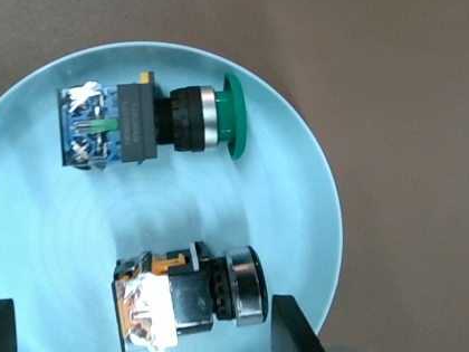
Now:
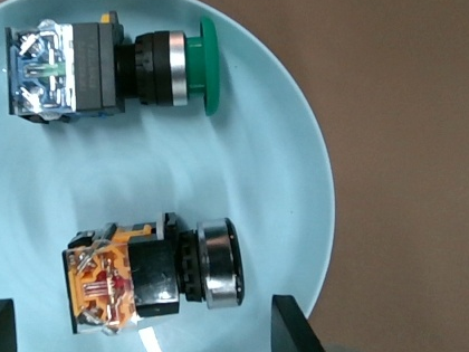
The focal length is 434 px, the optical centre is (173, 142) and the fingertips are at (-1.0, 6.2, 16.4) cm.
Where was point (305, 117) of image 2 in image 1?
[316, 158]
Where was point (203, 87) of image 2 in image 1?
[232, 136]
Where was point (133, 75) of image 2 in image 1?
[170, 128]
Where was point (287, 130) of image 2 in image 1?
[300, 167]
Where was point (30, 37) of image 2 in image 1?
[77, 96]
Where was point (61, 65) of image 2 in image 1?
[107, 121]
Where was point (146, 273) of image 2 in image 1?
[184, 299]
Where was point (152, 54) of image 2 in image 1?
[187, 110]
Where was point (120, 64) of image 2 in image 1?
[158, 118]
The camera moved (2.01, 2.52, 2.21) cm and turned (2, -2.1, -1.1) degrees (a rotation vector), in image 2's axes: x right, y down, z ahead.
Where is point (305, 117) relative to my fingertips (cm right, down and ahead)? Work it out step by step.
Match in image 1: (316, 158)
Lens distortion: small
Corrected for the turn = (316, 158) rotated by (-2, 2.1, 1.1) degrees = (334, 176)
Shift in y = 176 - 117 = 59 px
Pixels from centre = 176 - 142 = 34 px
Depth = (focal length * move down - pixels from centre * move ahead) / shift = (434 * 2.52 - 34 * 2.21) / 59 = (1093.68 - 75.14) / 59 = 1018.54 / 59 = 17.3 cm
Right of the camera = (x - centre x) * depth / focal length = (305 - 173) * 17.3 / 434 = 5.3 cm
Down from the camera = (y - centre y) * depth / focal length = (117 - 142) * 17.3 / 434 = -1.0 cm
From the fingertips = (right, down, depth) - fingertips = (5.3, -1.0, 17.3) - (-1.0, 6.2, 16.4) = (6.3, -7.2, 0.9) cm
Would the fingertips close on that exact spot? no
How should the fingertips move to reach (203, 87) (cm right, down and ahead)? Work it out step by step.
Match in image 1: (232, 136)
Lens distortion: small
Corrected for the turn = (232, 136) rotated by (-2, 2.1, 1.1) degrees = (248, 152)
Shift in y = 152 - 87 = 65 px
Pixels from centre = 152 - 142 = 10 px
Depth = (focal length * move down - pixels from centre * move ahead) / shift = (434 * 2.52 - 10 * 2.21) / 65 = (1093.68 - 22.1) / 65 = 1071.58 / 65 = 16.5 cm
Right of the camera = (x - centre x) * depth / focal length = (203 - 173) * 16.5 / 434 = 1.1 cm
Down from the camera = (y - centre y) * depth / focal length = (87 - 142) * 16.5 / 434 = -2.1 cm
From the fingertips = (right, down, depth) - fingertips = (1.1, -2.1, 16.5) - (-1.0, 6.2, 16.4) = (2.1, -8.3, 0.1) cm
Would the fingertips close on that exact spot? no
